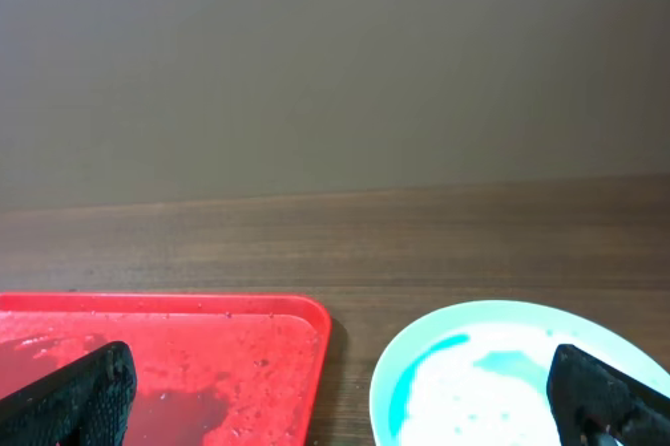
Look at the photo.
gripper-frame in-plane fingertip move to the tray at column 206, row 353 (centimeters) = left: 11, down: 19
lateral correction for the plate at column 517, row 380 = right
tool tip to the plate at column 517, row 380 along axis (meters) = 0.15
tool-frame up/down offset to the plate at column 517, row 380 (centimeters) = down: 16
